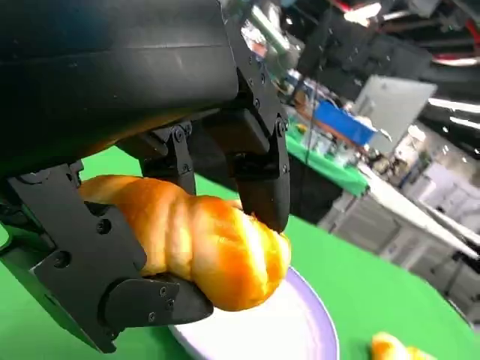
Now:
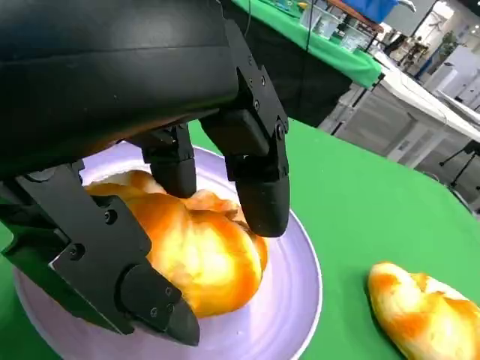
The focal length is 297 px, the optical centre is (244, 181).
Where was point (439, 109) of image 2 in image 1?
[420, 216]
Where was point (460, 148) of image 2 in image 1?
[447, 255]
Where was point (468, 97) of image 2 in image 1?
[449, 207]
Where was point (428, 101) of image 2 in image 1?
[411, 209]
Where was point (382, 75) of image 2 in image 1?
[368, 187]
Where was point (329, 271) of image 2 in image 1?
[339, 338]
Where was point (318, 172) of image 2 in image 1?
[323, 262]
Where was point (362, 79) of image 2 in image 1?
[352, 189]
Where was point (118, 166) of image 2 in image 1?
hidden
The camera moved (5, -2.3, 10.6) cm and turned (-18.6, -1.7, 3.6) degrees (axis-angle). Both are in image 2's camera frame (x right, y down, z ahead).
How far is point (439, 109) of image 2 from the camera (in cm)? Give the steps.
Same point in image 1: (420, 216)
Lens distortion: small
With the camera's turn undone = (420, 216) rotated by (18.6, 1.7, -3.6) degrees = (435, 106)
Disparity in x = 435 - 439 = -4 px, too small to triangulate
Estimated depth ~ 115.5 cm
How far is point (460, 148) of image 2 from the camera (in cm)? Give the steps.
Same point in image 1: (447, 255)
Lens distortion: small
With the camera's turn undone = (447, 255) rotated by (18.6, 1.7, -3.6) degrees = (457, 144)
Disparity in y = 144 - 148 = -4 px, too small to triangulate
Estimated depth ~ 337.2 cm
